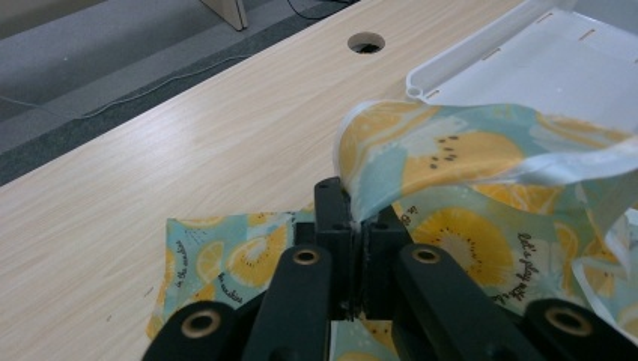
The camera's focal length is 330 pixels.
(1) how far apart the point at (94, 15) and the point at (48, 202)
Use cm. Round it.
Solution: Approximately 210 cm.
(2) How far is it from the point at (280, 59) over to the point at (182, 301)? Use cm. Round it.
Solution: Approximately 32 cm.
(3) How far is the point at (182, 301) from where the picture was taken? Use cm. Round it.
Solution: Estimated at 24 cm.
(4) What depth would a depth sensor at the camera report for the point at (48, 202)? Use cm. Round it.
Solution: About 32 cm.
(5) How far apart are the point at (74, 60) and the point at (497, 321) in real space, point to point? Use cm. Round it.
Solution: Best guess: 212 cm.
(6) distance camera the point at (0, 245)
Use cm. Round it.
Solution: The point at (0, 245) sits about 30 cm away.
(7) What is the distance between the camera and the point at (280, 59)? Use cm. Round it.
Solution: Approximately 43 cm.
